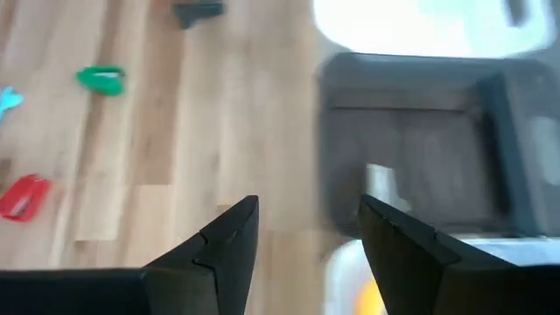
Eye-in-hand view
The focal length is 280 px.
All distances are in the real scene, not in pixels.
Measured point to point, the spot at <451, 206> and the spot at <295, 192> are 6 in apart.
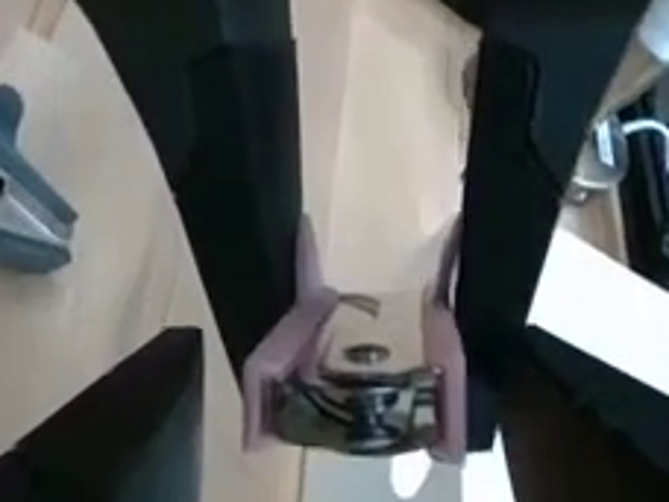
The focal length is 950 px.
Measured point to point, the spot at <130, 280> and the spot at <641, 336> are 7 in apart.
